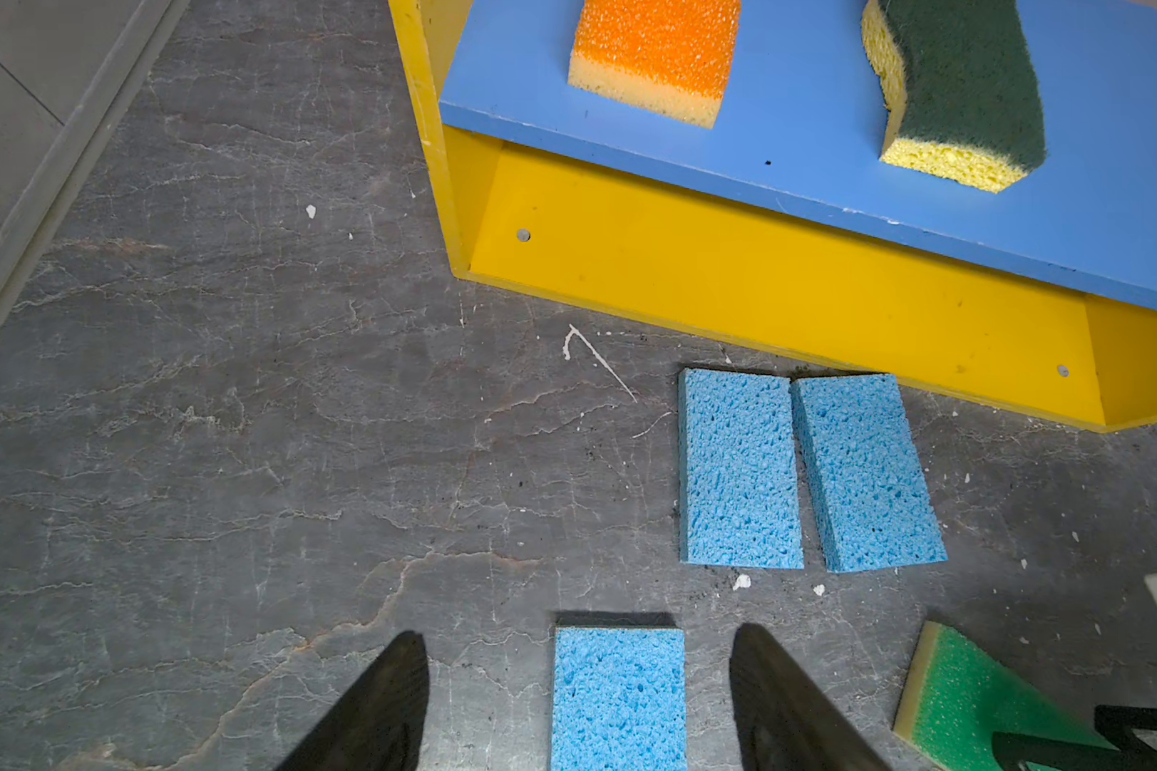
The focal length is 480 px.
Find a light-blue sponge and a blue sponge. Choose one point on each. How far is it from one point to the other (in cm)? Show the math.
Light-blue sponge: at (741, 516), depth ≈ 30.3 cm
Blue sponge: at (617, 763), depth ≈ 25.6 cm
Difference across the image ≈ 13.9 cm
Depth difference = 30.3 - 25.6 = 4.7 cm
Total distance = √(difference across the image² + depth difference²) = √(13.9² + 4.7²) = 14.7 cm
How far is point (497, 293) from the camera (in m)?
0.34
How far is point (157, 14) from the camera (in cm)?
43.0
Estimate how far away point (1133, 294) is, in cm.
23.4
